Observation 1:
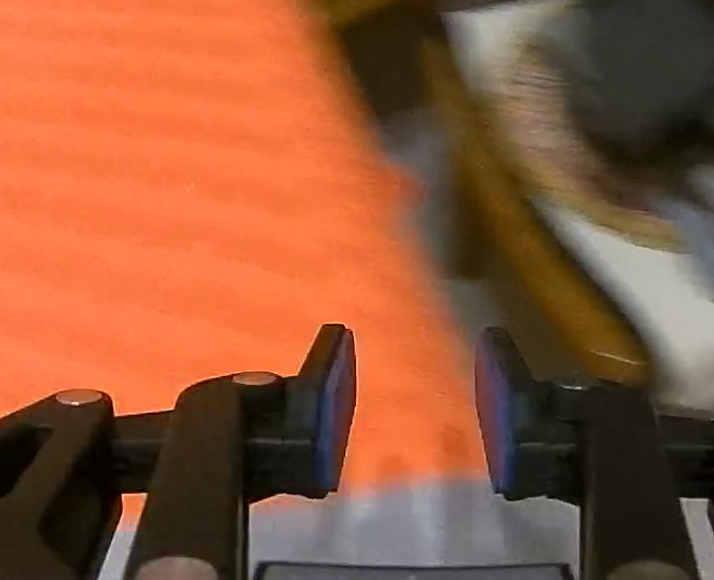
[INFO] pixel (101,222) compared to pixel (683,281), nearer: Pixel (101,222)
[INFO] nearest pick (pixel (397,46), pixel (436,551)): Pixel (436,551)
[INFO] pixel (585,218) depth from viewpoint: 0.654 m
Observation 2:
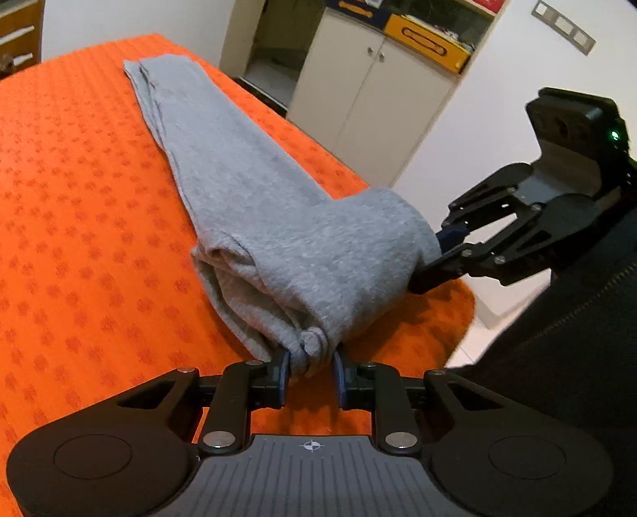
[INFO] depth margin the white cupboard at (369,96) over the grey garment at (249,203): 1.016 m
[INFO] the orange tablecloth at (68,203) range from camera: 0.180 m
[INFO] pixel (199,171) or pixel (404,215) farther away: Pixel (199,171)
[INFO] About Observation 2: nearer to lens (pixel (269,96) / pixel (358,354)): Pixel (358,354)
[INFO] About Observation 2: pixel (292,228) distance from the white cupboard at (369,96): 1.324 m
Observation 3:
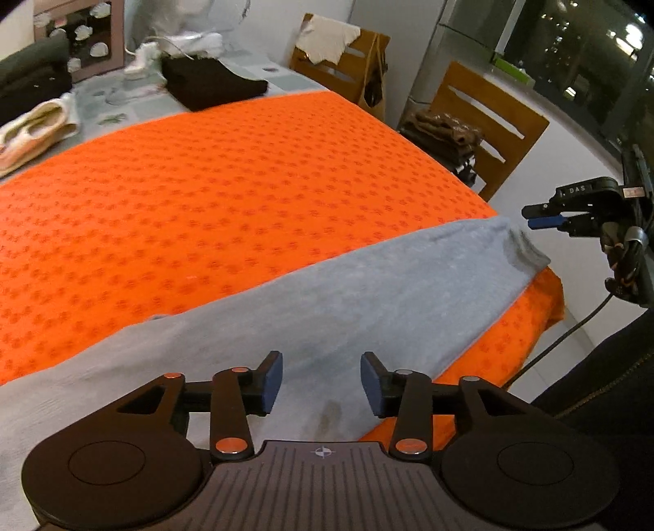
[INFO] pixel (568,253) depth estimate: 1.265 m
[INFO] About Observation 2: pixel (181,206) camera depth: 0.213 m
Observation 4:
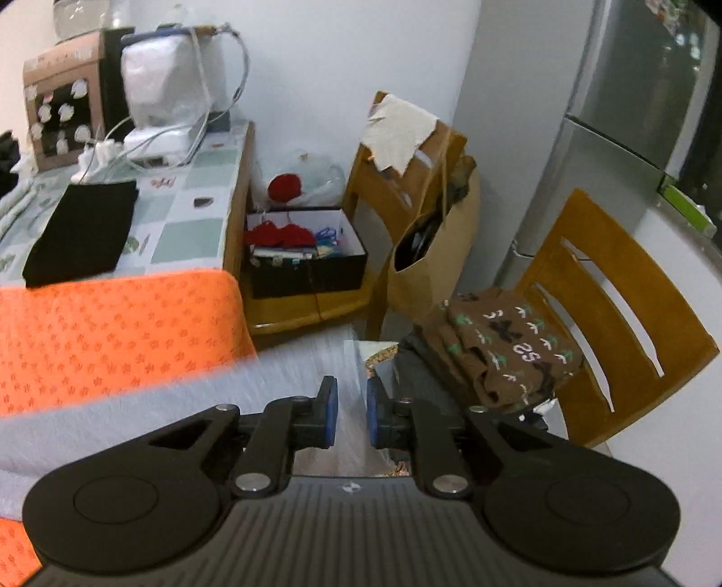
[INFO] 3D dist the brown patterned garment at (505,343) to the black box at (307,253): 0.526 m
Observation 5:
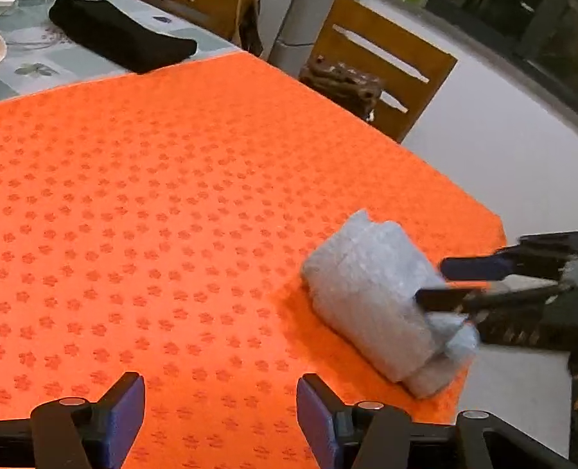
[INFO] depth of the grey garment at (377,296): 0.371 m
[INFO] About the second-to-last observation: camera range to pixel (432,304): 0.717 m
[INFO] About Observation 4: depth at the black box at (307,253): 0.803 m
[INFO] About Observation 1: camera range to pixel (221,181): 0.291 m
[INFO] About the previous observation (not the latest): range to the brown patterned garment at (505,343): 0.427 m
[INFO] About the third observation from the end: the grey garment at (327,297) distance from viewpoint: 0.243 m
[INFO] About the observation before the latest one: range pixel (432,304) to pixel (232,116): 0.776 m
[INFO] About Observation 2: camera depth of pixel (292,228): 0.152 m
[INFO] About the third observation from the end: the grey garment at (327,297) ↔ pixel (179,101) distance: 0.474 m
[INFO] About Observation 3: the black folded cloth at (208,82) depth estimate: 0.427 m
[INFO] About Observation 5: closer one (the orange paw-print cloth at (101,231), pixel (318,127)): The orange paw-print cloth at (101,231)
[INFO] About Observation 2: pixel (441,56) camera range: 0.919 m
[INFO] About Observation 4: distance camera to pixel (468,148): 0.935 m
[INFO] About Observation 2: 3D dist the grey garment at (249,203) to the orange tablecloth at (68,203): 0.150 m
